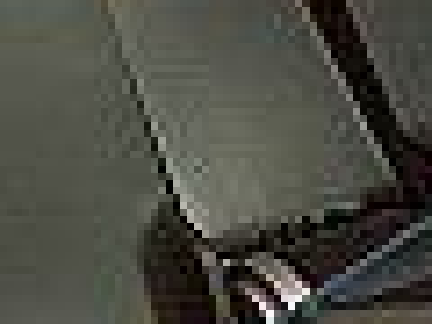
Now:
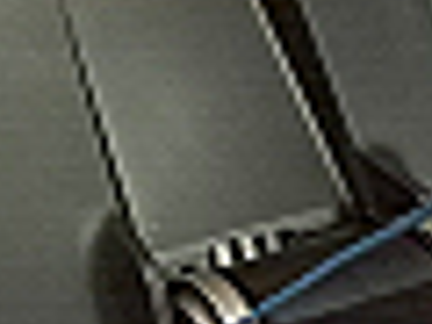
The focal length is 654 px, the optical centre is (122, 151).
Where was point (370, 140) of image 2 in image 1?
[414, 119]
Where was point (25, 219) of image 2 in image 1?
[77, 210]
